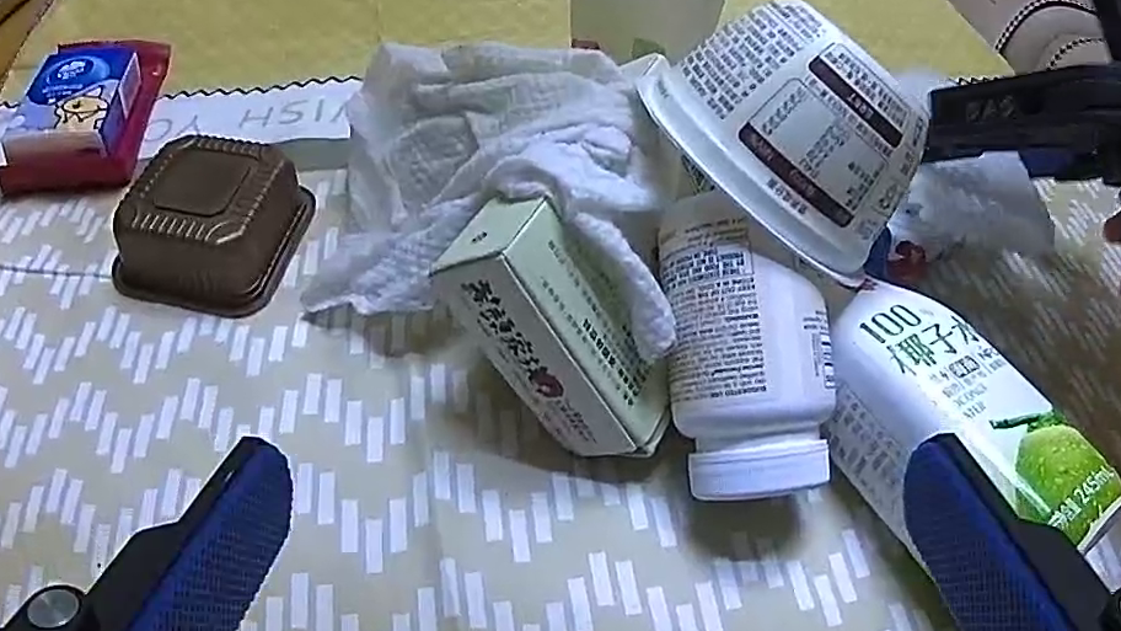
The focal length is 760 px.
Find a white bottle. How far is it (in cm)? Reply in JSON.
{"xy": [755, 354], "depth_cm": 19.1}
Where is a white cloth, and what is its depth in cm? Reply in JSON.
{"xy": [448, 127], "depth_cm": 26.4}
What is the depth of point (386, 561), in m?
0.190
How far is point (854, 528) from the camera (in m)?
0.212
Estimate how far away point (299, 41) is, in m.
0.376
